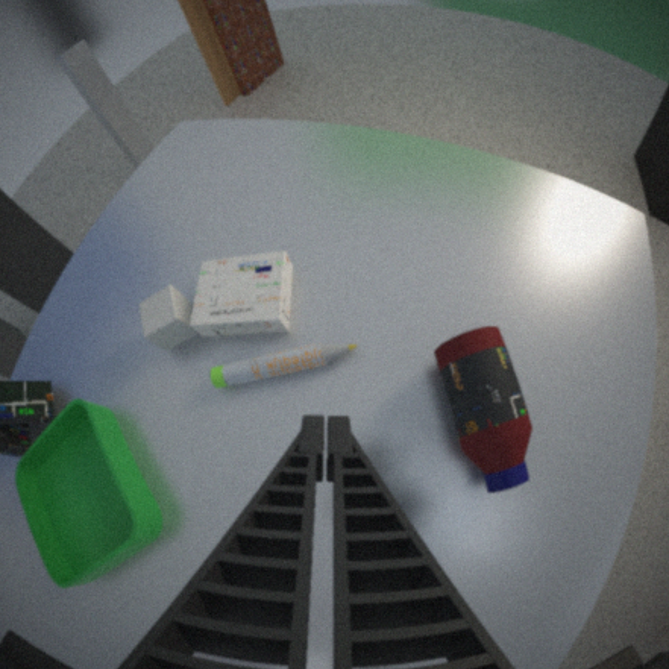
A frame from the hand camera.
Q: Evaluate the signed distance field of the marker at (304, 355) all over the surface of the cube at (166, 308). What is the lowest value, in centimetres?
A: 4
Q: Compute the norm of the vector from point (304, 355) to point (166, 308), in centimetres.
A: 13
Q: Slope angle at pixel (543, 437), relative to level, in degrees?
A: 0
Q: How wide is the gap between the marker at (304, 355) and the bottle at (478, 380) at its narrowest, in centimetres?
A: 6
